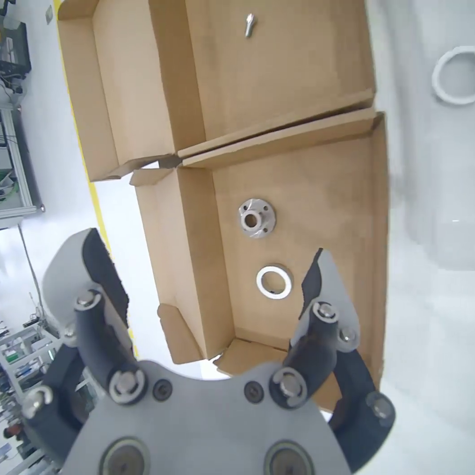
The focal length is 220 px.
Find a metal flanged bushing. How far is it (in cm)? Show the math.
Pixel: (256, 213)
Endpoints: (254, 198), (260, 237)
Size in pixels = sqrt((260 - 254)^2 + (237 - 198)^2) = 39 px
True size ≈ 5.5 cm
Distance from the camera = focal length * true size / size in pixels = 220 * 5.5 / 39 = 31.0 cm
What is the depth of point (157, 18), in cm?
25.2
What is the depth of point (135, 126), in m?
0.342
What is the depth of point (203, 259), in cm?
32.9
